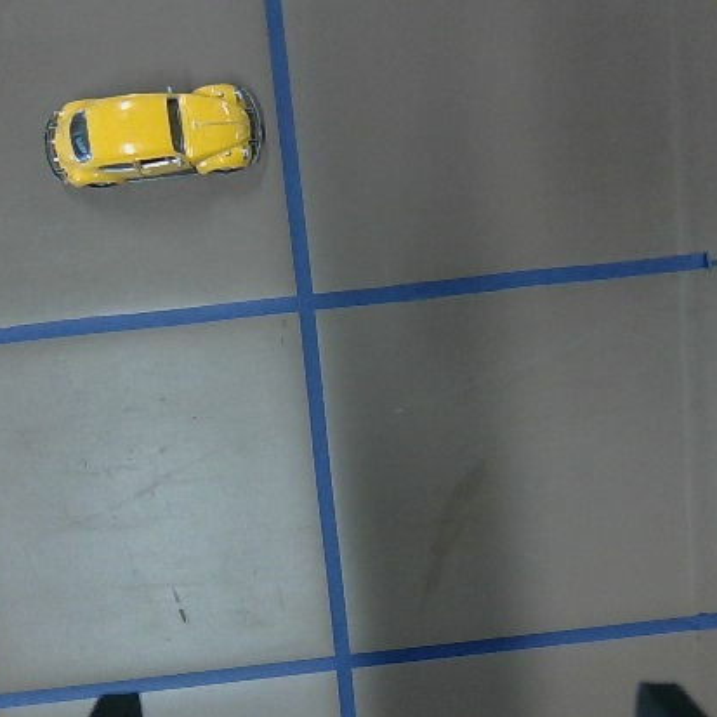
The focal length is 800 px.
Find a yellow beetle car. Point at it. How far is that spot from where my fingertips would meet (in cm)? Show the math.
Where the fingertips would meet: at (383, 708), depth ≈ 16.0 cm
Yellow beetle car: at (136, 138), depth ≈ 45.5 cm
Forward = object depth - fingertip depth = 45.5 - 16.0 = 29.5 cm
Right of the fingertips ≈ -11.7 cm
Down from the fingertips ≈ -21.7 cm
Straight-line distance = √(forward² + right² + down²) = √(29.5² + (-11.7)² + (-21.7)²) = 38.4 cm
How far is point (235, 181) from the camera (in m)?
0.497
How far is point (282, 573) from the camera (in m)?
0.531
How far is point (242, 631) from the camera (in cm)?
53.6
